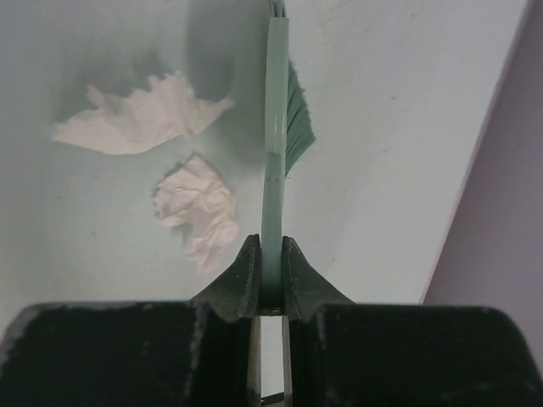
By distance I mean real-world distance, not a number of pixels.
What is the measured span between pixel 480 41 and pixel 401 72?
0.342 ft

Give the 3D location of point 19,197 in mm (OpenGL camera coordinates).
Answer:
(-157, 1, -204)

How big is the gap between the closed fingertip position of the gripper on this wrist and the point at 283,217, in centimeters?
14.6

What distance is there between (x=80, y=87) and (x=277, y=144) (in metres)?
0.132

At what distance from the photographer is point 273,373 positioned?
36.6 cm

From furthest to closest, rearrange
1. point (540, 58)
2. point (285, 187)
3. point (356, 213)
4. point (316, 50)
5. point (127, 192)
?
1. point (540, 58)
2. point (356, 213)
3. point (285, 187)
4. point (316, 50)
5. point (127, 192)

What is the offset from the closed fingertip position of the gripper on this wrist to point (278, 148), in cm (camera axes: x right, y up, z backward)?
(0.5, 4.1, -0.6)

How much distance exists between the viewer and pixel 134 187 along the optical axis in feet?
0.759

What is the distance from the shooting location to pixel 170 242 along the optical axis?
25.7 cm

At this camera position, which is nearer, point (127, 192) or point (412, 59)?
point (127, 192)

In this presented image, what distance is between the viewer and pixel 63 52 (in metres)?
0.189

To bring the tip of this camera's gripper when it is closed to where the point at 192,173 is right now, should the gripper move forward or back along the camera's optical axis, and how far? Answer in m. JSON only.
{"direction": "forward", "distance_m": 0.096}

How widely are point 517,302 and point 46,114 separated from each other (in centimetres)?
51.1

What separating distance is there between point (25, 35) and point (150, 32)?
0.214 feet

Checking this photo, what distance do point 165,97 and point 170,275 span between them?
13.9 cm

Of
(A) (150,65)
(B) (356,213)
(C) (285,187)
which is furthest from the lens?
(B) (356,213)

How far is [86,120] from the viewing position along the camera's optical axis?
205mm

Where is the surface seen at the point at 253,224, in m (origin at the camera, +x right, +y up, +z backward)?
(-0.015, -0.020, -0.284)

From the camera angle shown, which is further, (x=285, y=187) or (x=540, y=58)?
(x=540, y=58)

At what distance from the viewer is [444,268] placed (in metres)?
0.475

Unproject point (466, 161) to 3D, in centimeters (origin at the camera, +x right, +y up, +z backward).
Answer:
(22.7, 4.5, -37.8)

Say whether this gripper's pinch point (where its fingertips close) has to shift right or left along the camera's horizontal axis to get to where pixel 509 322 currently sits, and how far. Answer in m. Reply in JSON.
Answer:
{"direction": "right", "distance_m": 0.025}

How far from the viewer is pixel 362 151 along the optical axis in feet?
1.007

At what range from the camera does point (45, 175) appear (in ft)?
0.675

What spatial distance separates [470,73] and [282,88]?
0.278 meters

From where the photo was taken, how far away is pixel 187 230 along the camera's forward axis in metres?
0.260

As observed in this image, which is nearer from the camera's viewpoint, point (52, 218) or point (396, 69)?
point (52, 218)
